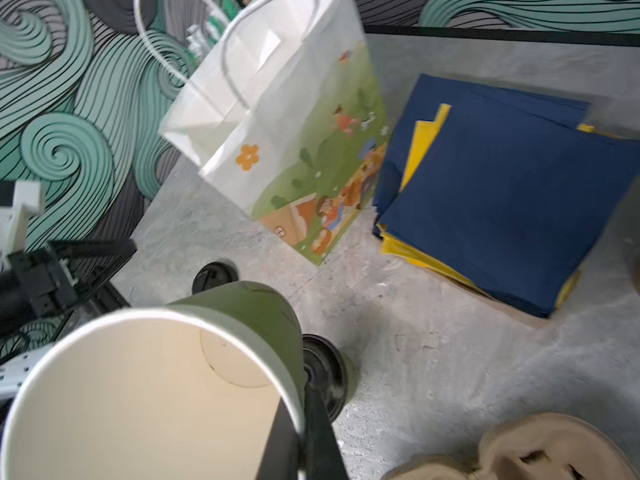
From where the picture was taken, the spot at <367, 365> is about 0.403 m away.
In this photo, of the spot at <240, 144> and the spot at <363, 263>, the one closer to the camera is the spot at <240, 144>.
The range from the camera to the spot at <484, 437> is 0.296 m.
The Euclidean distance from the spot at <631, 226> to the spot at <634, 118> measures 0.135 m.
From where the picture was taken, the spot at <342, 301> is about 0.444 m away.
Going straight from the spot at <367, 365> to the spot at <240, 144> covers 0.310 m.
